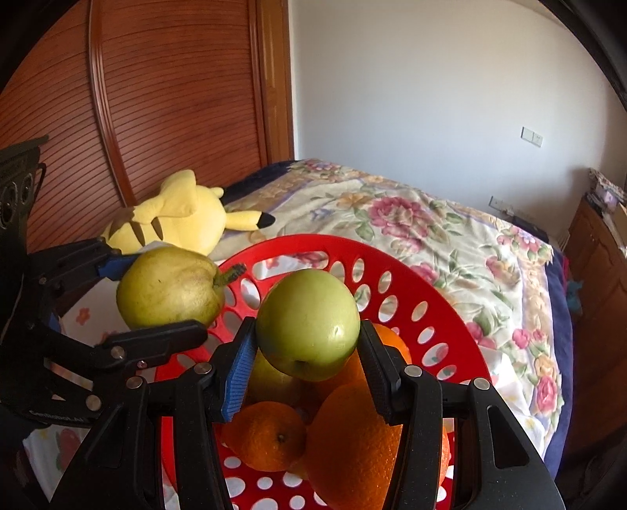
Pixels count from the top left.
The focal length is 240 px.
[request] Given point (311,362) and point (348,67), return the one closer to the camera.
[reply] Point (311,362).
[request] Distance of point (365,64) from the lens?
[reply] 51.0 inches.
[request] What's farther from the viewpoint: point (381,74) or point (458,254)?
[reply] Point (381,74).
[request] If I'm looking through this camera, how far away is point (227,217)?
[reply] 27.1 inches.
[request] Estimate how far point (458,254) lies from point (227,217) in the physical scene.
[reply] 30.7 inches.
[request] What distance separates point (207,249) from the camera?
[reply] 25.5 inches.
